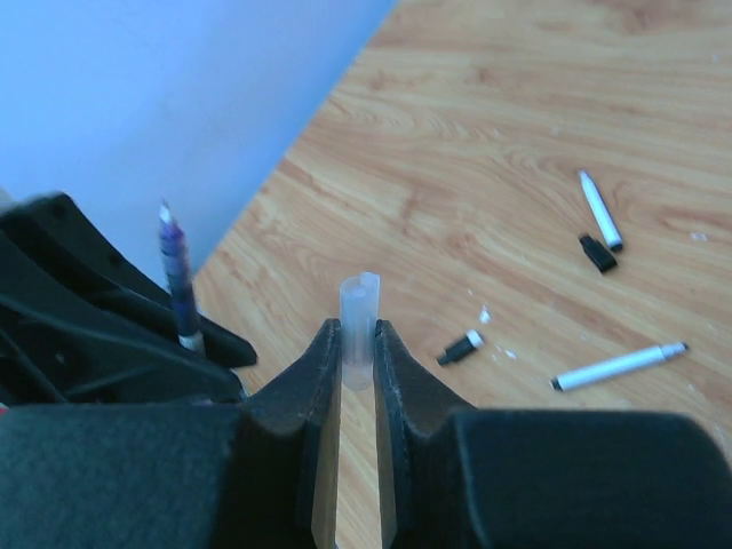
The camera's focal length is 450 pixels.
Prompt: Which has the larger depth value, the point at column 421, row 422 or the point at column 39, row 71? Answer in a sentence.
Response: As for the point at column 421, row 422 and the point at column 39, row 71, the farther away is the point at column 39, row 71.

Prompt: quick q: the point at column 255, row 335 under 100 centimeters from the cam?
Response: Yes.

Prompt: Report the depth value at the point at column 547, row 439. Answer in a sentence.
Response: In camera coordinates, the point at column 547, row 439 has a depth of 3.2 centimeters.

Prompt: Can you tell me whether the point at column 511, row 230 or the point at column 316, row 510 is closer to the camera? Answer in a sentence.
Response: Of the point at column 511, row 230 and the point at column 316, row 510, the lower depth value goes to the point at column 316, row 510.

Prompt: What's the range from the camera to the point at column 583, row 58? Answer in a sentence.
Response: In camera coordinates, the point at column 583, row 58 has a depth of 43.5 centimeters.

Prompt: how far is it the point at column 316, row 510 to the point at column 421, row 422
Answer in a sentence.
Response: Going straight from the point at column 316, row 510 to the point at column 421, row 422 covers 1.9 centimeters.

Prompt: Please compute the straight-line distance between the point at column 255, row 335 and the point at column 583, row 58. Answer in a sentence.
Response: The distance separating the point at column 255, row 335 and the point at column 583, row 58 is roughly 47.4 centimeters.

